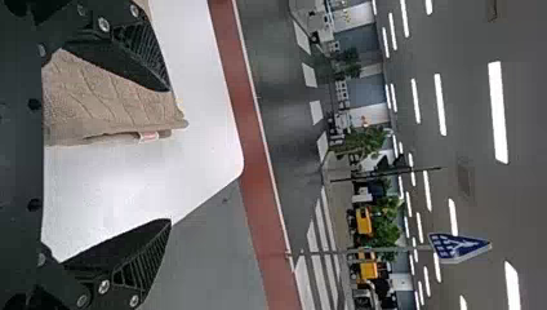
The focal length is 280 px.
is the spot at <276, 105> further away than 9.2 m from cam
no
How far does the camera sit from the spot at <301, 178>?
Its depth is about 4.62 m.
Compared to the spot at <164, 198>, how much farther from the lens is the spot at <517, 131>?
Estimated 2.77 m.
At what distance from the camera does the spot at <511, 111> appear?
The spot at <511, 111> sits about 3.16 m away.
how far is it the spot at <284, 261> to the spot at <276, 105>
That's roughly 2.06 m.
Length of the straight line joining the spot at <164, 198> and the spot at <511, 111>?
Estimated: 4.01 m.
Is it the case that the spot at <308, 79> is closer to the camera than the spot at <284, 261>?
no
